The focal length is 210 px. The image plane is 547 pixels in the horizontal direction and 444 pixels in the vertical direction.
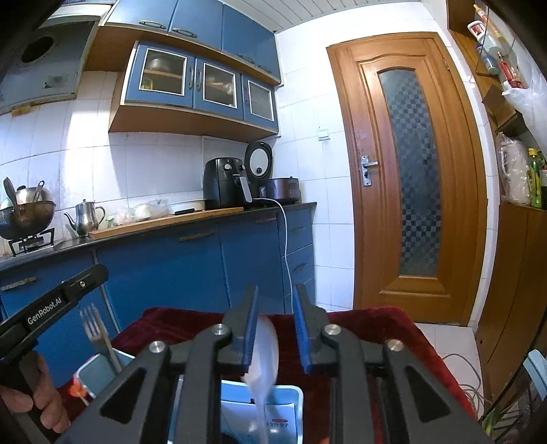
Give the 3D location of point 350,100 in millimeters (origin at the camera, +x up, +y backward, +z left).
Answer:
(850, -1039, -474)

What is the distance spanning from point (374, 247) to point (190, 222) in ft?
3.341

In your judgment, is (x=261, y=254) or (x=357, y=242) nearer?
(x=261, y=254)

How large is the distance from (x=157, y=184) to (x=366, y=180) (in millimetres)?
1198

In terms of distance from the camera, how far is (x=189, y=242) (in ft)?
2.238

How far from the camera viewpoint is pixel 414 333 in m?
0.263

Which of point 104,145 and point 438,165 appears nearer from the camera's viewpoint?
point 104,145

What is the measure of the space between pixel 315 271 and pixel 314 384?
4.169 feet

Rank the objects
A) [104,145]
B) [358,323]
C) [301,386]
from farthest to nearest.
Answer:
[104,145] → [358,323] → [301,386]

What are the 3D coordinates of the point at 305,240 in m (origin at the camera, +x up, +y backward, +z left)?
(-0.020, -1.318, -0.196)

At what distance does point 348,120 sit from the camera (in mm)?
1088

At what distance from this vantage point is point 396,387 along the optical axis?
0.152 ft

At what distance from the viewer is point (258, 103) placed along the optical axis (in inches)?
47.45

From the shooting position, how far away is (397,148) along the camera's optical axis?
0.965 metres

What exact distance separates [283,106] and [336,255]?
114.8cm

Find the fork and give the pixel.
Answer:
(97, 336)

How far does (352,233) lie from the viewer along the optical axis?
125.7 centimetres

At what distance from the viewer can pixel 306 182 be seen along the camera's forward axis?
137.8 centimetres
